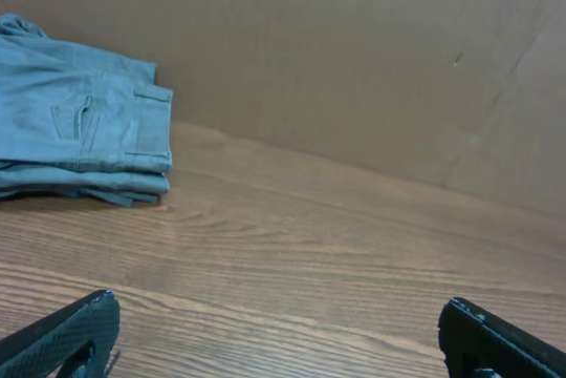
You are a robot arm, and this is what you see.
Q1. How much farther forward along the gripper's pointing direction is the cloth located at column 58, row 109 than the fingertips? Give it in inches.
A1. 12.3

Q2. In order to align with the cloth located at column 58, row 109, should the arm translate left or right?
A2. left

